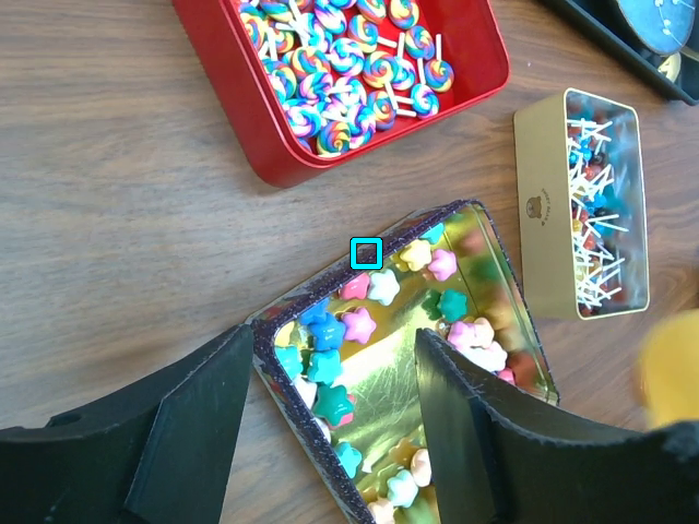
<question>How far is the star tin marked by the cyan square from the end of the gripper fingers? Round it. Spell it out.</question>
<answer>eleven centimetres</answer>
